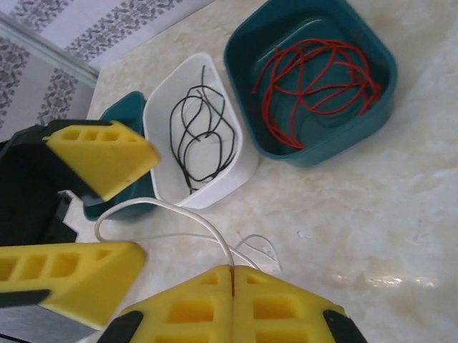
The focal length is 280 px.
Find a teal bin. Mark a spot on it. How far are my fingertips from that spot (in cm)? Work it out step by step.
Where the fingertips would meet: at (231, 280), depth ≈ 9.3 cm
Teal bin: at (282, 23), depth ≈ 42.2 cm
Forward = object depth − fingertip depth = 42.2 − 9.3 = 32.9 cm
Right of the fingertips ≈ 8.0 cm
Down from the fingertips ≈ -26.4 cm
Straight-line distance = √(forward² + right² + down²) = √(32.9² + 8.0² + (-26.4)²) = 42.9 cm
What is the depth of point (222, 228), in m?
0.40
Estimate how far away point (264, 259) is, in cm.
35.1
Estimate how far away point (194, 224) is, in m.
0.44
